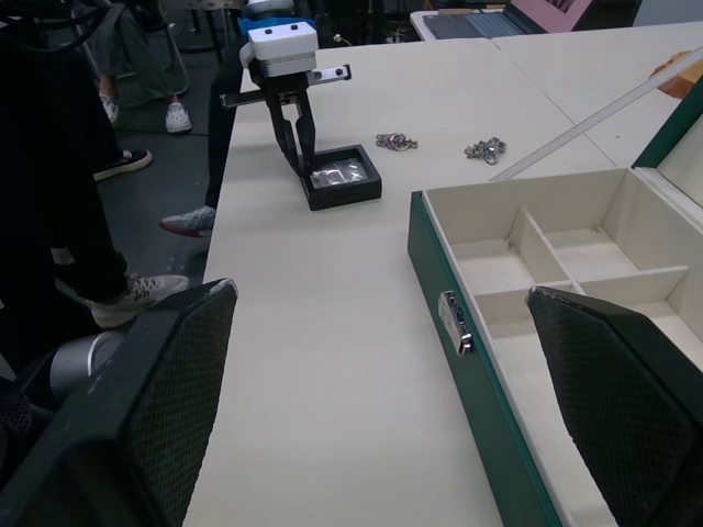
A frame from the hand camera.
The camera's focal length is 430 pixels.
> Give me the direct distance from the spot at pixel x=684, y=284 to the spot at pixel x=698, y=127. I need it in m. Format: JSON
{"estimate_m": 0.110}
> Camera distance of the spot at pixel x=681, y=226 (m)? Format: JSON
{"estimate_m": 0.276}
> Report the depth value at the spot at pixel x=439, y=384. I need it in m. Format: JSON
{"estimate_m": 0.261}
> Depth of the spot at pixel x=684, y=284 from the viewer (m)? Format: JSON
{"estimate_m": 0.277}
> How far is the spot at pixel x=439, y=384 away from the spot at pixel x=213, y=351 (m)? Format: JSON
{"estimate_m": 0.201}
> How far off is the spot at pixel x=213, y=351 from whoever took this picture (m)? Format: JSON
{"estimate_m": 0.086}
